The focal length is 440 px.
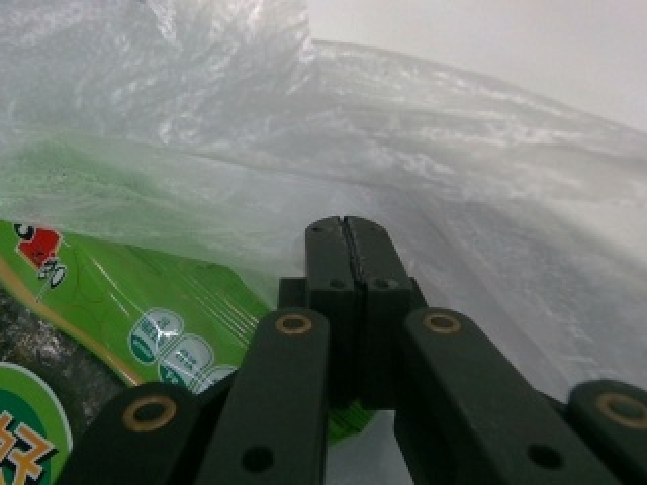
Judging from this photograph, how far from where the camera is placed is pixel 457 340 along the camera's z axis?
2.72 inches

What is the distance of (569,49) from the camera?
0.117m

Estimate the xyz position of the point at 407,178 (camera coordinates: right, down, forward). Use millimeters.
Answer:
(20, -15, 104)

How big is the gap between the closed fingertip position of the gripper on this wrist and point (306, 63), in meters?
0.066

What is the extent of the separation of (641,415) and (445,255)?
49 millimetres

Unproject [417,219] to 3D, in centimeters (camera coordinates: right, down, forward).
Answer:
(2.0, -0.5, 9.6)

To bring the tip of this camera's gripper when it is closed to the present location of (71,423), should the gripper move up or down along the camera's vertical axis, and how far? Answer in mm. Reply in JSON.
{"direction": "down", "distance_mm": 34}

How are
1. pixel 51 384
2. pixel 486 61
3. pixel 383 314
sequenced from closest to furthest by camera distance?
pixel 383 314, pixel 51 384, pixel 486 61

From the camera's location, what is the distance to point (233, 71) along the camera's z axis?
0.428 ft

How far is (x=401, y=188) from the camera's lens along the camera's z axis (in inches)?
3.87

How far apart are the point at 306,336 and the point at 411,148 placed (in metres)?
0.067

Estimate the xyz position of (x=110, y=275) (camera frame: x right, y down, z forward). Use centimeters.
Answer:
(-4.9, 0.8, 10.1)

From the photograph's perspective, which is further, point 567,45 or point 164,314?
point 567,45

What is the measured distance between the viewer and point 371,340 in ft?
0.257

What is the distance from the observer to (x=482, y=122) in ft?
0.379

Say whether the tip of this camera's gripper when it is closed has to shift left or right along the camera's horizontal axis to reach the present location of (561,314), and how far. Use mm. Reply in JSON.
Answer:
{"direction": "right", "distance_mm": 46}

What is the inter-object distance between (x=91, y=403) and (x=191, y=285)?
3.3cm

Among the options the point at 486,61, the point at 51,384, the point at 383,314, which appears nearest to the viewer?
the point at 383,314

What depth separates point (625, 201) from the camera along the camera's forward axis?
10.2cm

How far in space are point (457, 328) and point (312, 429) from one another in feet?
0.107

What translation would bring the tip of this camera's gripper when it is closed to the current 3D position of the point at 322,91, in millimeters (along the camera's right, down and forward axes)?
(-7, -51, 16)

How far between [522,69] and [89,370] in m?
0.131

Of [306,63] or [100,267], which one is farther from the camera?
[306,63]

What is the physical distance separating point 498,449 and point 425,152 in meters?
0.082

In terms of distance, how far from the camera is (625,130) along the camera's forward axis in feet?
0.353

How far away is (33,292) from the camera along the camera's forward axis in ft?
0.345

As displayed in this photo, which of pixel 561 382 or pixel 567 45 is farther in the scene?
pixel 567 45
